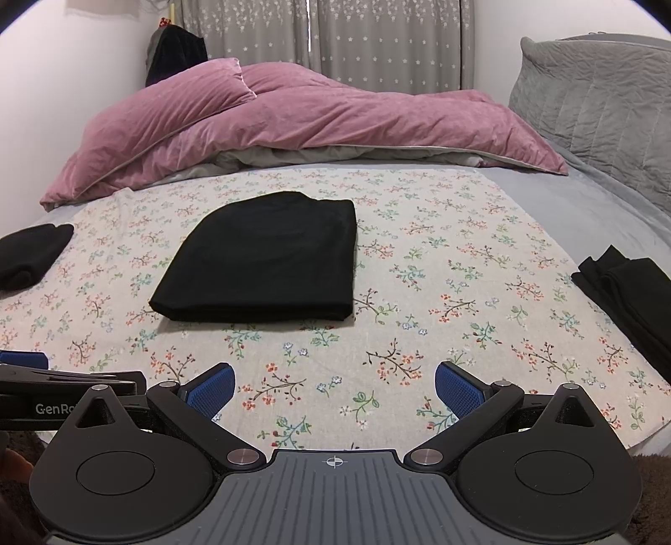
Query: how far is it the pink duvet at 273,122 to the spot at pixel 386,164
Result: 32.9 cm
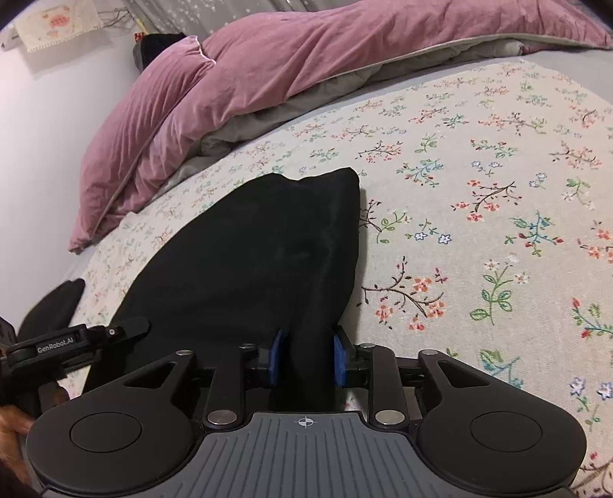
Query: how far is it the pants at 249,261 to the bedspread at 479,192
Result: 17.7 cm
